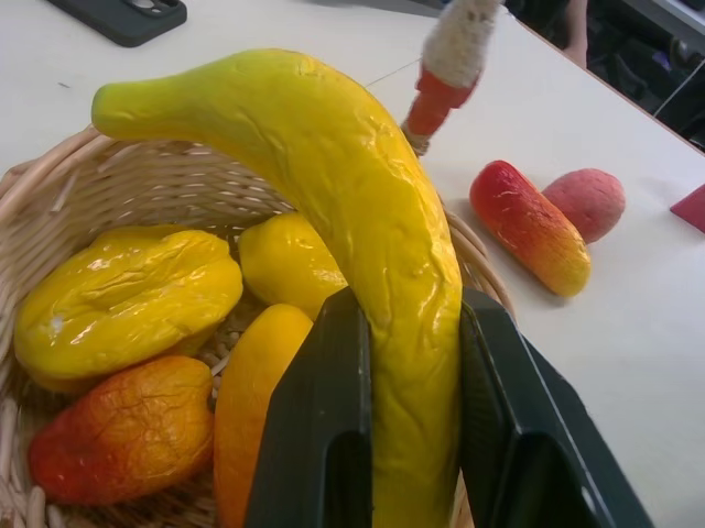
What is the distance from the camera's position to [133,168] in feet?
0.637

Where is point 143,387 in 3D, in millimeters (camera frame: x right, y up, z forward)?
(-75, -45, 160)

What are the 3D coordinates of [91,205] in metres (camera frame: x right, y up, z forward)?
(-0.110, 0.027, 0.187)

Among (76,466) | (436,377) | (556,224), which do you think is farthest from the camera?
(556,224)

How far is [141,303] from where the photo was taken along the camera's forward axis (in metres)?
0.176

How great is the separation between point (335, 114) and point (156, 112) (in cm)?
5.6

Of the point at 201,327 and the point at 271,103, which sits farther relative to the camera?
the point at 201,327

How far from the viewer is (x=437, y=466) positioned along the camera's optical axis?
70 millimetres

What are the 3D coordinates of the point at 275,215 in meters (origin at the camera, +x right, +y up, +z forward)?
(-0.039, 0.028, 0.236)

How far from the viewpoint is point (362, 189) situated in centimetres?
8.2

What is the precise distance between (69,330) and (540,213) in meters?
0.308

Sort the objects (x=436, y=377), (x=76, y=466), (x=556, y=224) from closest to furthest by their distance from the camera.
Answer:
(x=436, y=377) → (x=76, y=466) → (x=556, y=224)

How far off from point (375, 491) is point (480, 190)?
1.026 feet

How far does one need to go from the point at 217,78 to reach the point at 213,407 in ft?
0.412

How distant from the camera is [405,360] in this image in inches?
2.76

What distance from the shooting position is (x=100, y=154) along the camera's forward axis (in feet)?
0.577

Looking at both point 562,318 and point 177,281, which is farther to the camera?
point 562,318

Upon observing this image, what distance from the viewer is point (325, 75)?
0.093 m

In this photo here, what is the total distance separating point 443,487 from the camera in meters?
0.070

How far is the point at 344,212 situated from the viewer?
0.083 metres

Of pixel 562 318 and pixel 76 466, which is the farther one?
pixel 562 318

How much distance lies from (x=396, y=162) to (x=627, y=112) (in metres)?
0.657

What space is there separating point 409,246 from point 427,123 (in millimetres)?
132
